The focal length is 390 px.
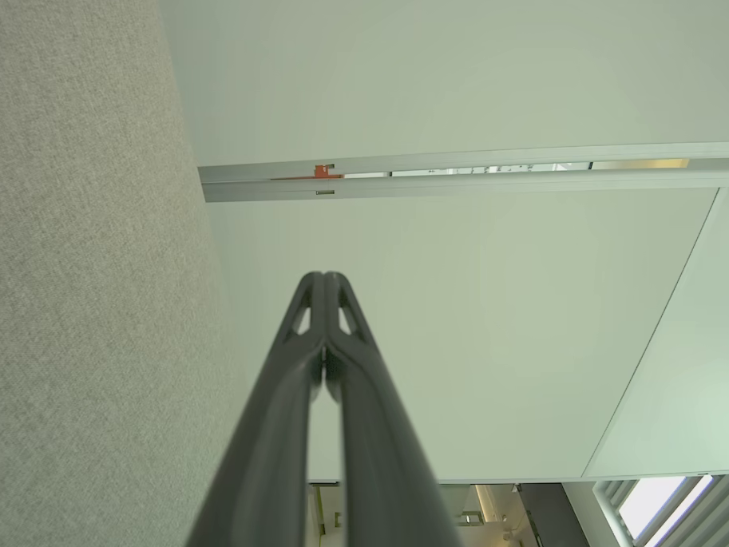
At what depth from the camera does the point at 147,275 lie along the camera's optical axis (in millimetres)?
266

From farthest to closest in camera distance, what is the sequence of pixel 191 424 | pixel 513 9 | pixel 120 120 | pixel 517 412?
pixel 517 412
pixel 513 9
pixel 191 424
pixel 120 120

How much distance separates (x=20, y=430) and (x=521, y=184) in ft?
2.548

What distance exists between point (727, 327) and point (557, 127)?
2.212 feet

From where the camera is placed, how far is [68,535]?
18.2 centimetres

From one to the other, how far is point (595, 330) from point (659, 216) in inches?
11.09

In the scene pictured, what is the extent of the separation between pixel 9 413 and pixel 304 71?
0.619m

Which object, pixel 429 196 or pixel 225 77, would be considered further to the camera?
pixel 429 196

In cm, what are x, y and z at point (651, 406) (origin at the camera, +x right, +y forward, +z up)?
(73.9, 109.3, -34.4)

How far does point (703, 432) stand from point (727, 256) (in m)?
0.572

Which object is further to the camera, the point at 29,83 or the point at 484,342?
the point at 484,342

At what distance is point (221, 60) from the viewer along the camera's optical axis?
1.973ft

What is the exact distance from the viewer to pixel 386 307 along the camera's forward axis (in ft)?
2.891

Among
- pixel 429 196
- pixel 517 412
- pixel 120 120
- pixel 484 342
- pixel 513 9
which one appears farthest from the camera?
pixel 517 412

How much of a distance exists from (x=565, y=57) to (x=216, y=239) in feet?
2.238

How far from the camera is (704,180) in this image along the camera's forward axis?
2.476 feet

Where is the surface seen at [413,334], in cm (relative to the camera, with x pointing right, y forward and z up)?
(11.1, 92.5, -14.0)

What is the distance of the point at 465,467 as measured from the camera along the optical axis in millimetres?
1191

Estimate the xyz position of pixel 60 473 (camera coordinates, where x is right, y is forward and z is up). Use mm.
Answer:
(-154, 178, -103)

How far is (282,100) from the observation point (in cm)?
64.1

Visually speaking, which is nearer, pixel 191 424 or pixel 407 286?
pixel 191 424

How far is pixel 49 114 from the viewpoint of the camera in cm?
17.4

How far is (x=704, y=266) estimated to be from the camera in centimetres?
88.1
